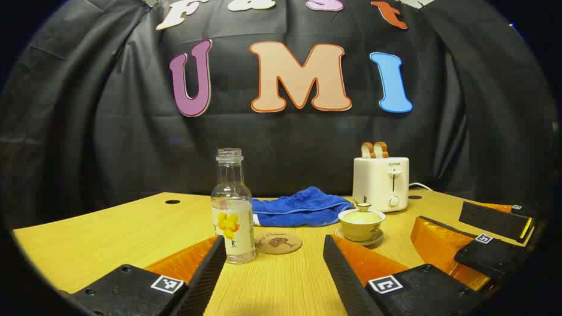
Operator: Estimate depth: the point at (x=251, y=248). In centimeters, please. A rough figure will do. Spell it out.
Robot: Twenty-six centimetres.
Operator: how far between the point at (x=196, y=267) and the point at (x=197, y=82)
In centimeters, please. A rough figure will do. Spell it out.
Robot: Sixty-seven centimetres.
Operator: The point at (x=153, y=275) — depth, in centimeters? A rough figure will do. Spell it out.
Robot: Six centimetres.
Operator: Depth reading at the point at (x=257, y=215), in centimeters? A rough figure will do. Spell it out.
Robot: Forty-four centimetres.
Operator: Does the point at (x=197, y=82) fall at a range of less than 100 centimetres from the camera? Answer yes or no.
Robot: Yes.
